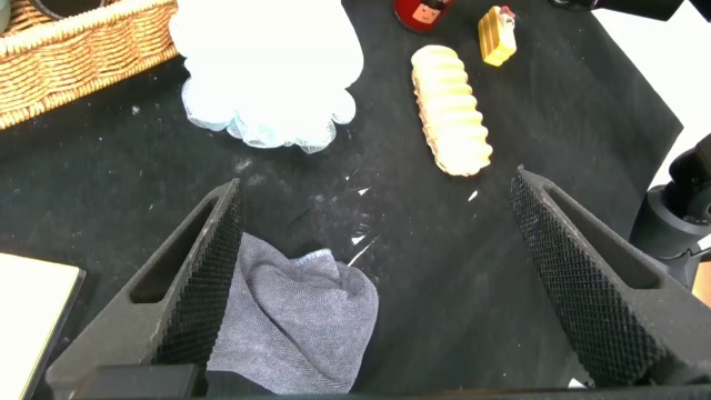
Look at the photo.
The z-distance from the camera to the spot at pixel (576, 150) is 48.0cm.
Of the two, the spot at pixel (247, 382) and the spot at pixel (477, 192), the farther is the spot at pixel (477, 192).
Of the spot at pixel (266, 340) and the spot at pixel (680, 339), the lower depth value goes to the spot at pixel (680, 339).
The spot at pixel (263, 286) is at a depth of 22.1cm.
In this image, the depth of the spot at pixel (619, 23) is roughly 63.9cm.
